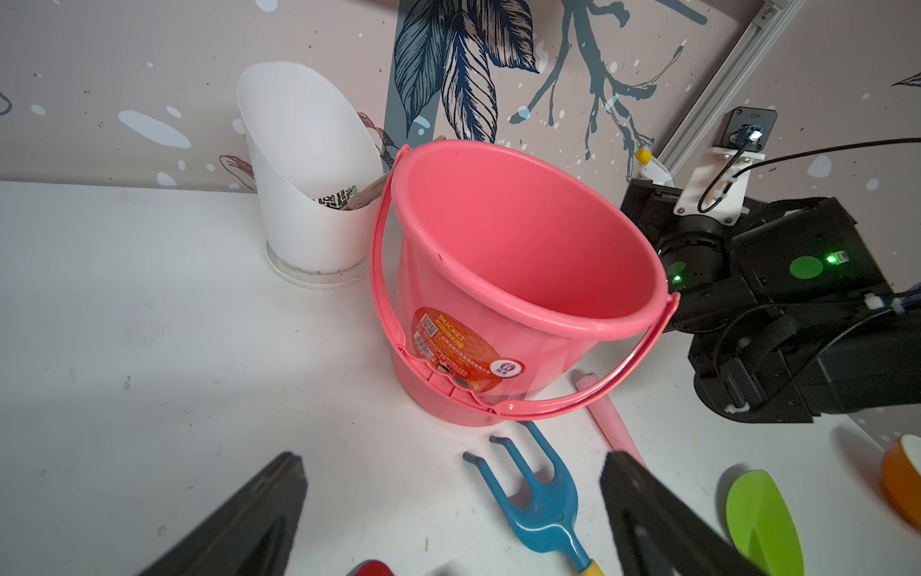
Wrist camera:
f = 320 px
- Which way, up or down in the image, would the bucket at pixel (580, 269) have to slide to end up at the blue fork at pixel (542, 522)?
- down
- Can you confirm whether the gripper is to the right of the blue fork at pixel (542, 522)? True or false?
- false
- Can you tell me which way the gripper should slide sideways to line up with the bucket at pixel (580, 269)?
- right
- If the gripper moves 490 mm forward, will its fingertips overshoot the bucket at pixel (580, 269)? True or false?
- true
